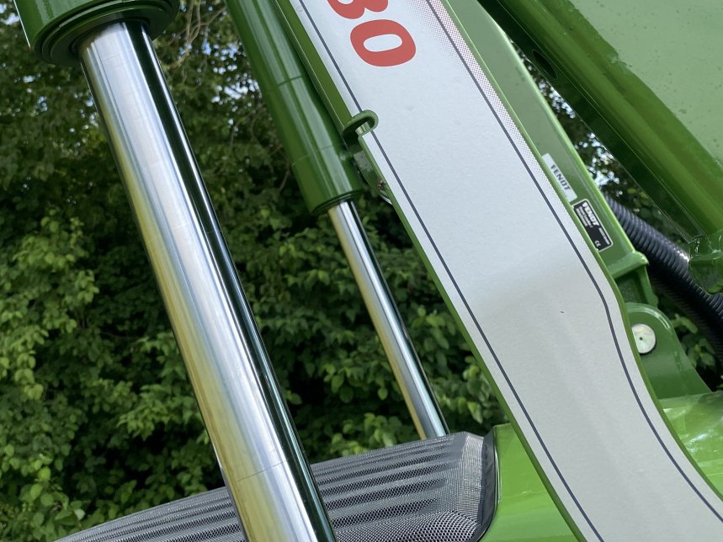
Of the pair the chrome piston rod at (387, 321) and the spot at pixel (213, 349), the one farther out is the chrome piston rod at (387, 321).
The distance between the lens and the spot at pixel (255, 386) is 1.66 meters.
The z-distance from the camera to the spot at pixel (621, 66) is 1.64 meters.
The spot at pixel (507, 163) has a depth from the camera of 1.63 meters.
